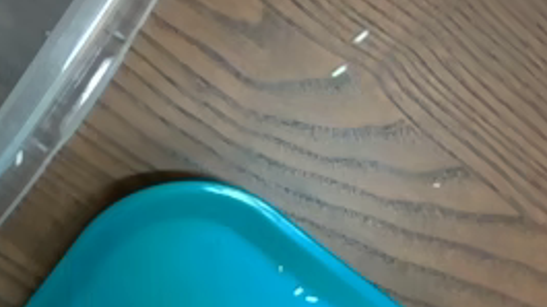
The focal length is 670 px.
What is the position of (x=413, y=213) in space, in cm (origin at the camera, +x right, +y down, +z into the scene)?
(5.4, 2.4, 26.8)

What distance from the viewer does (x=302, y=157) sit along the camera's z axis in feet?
0.839

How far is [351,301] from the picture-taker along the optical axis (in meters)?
0.255

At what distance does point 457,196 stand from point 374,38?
7.0 centimetres

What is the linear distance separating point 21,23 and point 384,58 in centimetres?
13.1

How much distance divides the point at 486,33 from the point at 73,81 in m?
0.156

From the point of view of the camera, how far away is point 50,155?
0.758 feet

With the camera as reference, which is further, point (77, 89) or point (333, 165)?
point (333, 165)

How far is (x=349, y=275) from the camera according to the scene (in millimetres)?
251

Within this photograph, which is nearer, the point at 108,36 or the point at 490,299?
the point at 108,36

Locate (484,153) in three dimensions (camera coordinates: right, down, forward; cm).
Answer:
(8.1, 0.1, 27.4)

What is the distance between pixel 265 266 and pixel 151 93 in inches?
3.00

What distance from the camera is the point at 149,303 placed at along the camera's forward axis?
9.49 inches

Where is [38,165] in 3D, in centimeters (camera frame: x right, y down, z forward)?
(-8.3, 0.4, 23.0)

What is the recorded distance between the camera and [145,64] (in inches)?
9.43

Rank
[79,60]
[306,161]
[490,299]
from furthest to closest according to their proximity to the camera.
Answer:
[490,299] > [306,161] > [79,60]

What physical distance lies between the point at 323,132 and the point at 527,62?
8.6cm

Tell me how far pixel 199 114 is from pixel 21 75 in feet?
0.207

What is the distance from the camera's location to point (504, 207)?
278 millimetres

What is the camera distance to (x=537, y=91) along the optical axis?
278 millimetres

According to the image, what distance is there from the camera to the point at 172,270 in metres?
0.242

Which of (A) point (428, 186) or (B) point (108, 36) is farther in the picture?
(A) point (428, 186)

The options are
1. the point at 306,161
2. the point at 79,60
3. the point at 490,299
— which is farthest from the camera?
the point at 490,299
